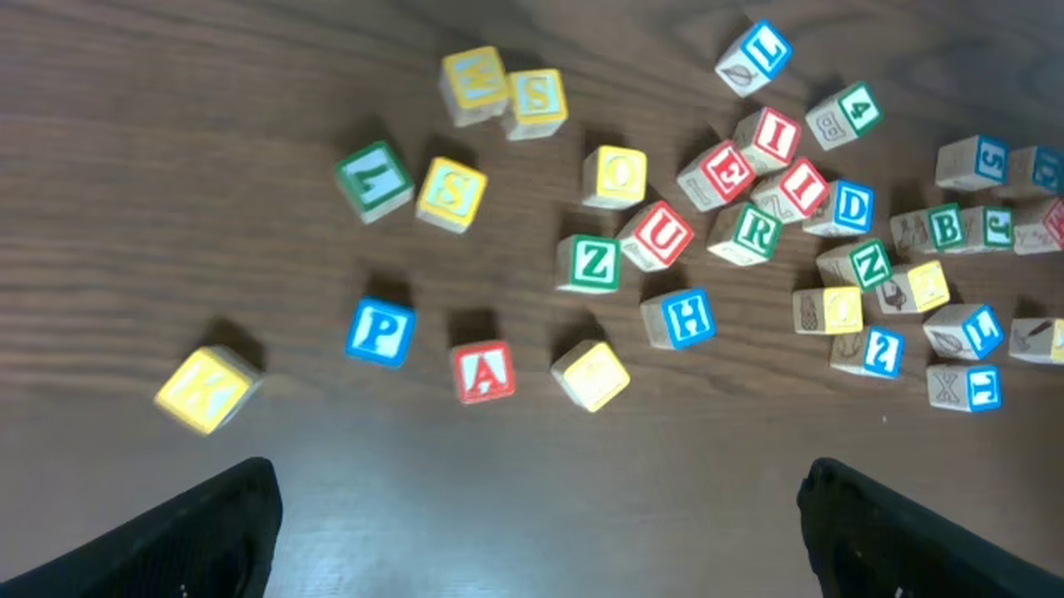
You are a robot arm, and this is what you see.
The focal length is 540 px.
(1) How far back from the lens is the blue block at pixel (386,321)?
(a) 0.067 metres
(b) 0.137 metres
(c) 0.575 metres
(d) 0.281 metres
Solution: (d)
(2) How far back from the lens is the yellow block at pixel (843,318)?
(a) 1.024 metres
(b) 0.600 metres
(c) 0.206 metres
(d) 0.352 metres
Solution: (d)
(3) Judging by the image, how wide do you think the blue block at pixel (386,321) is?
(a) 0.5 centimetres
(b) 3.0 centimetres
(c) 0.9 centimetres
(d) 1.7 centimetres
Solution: (b)
